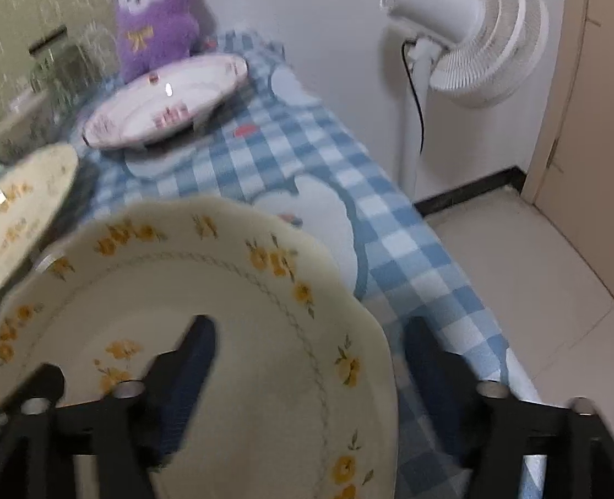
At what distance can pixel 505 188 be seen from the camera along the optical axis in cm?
114.2

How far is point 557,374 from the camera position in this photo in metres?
0.704

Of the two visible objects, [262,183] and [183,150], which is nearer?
[262,183]

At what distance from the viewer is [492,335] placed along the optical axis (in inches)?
5.17

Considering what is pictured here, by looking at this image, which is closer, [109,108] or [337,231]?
[337,231]

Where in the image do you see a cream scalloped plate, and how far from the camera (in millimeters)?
[229,286], 152 millimeters

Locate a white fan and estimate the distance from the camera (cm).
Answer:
(472, 33), 41.3 cm

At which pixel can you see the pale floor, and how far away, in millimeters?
[532, 270], 921 millimeters

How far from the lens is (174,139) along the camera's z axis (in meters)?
0.277

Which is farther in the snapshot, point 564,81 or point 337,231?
point 564,81

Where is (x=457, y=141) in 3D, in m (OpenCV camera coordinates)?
(0.447, -0.316, 0.901)

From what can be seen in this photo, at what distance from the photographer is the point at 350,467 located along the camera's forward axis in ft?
0.293

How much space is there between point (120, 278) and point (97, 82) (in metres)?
0.478

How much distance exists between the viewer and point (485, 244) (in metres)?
1.011

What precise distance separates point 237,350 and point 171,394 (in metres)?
0.068

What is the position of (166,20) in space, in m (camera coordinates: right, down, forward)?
(-0.195, -0.312, 0.359)

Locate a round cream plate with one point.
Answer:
(4,237)

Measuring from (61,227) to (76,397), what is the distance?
6.25 inches

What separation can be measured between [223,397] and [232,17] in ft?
1.934

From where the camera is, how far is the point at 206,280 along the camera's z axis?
15.7 centimetres

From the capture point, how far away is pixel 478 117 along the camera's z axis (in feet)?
2.767

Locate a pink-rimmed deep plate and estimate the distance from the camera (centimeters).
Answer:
(163,104), 32.1 centimeters
